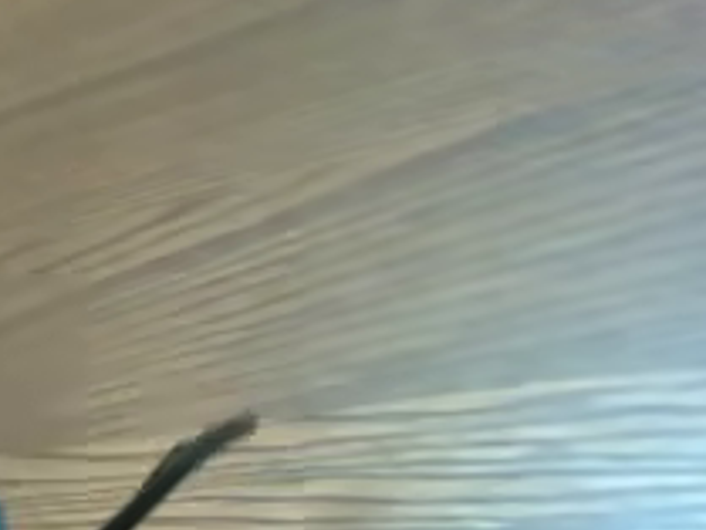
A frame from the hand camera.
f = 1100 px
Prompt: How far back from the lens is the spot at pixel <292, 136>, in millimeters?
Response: around 544 millimeters

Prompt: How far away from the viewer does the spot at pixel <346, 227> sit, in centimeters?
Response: around 51.3 centimeters

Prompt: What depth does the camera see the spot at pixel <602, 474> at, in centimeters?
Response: around 43.3 centimeters

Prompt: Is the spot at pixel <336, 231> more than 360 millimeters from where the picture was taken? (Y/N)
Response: Y

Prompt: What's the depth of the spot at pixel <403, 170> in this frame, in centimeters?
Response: around 51.4 centimeters

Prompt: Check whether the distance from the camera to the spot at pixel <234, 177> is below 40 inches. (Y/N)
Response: Y

